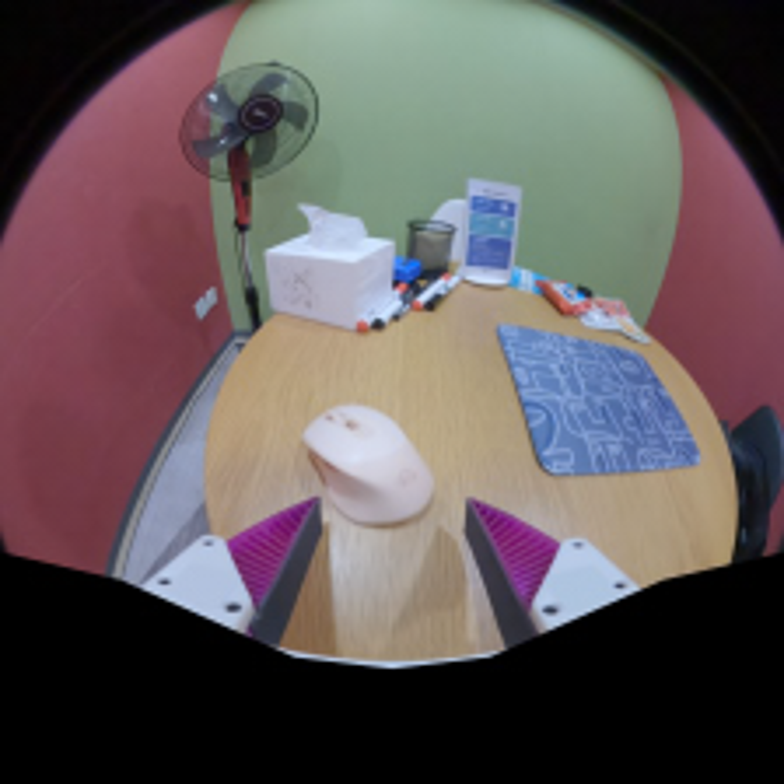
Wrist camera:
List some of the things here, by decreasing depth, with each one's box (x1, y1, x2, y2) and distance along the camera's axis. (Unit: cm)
1. snack packet: [508, 266, 550, 294]; 57.8 cm
2. snack packet: [592, 298, 630, 318]; 52.7 cm
3. snack packet: [616, 315, 651, 343]; 49.3 cm
4. snack packet: [539, 280, 592, 315]; 48.2 cm
5. black mesh pen holder: [406, 220, 455, 280]; 47.7 cm
6. snack packet: [581, 308, 620, 332]; 47.5 cm
7. white tissue box: [266, 234, 396, 329]; 36.4 cm
8. blue patterned mouse pad: [497, 326, 700, 476]; 29.8 cm
9. pink computer mouse: [304, 406, 434, 525]; 19.3 cm

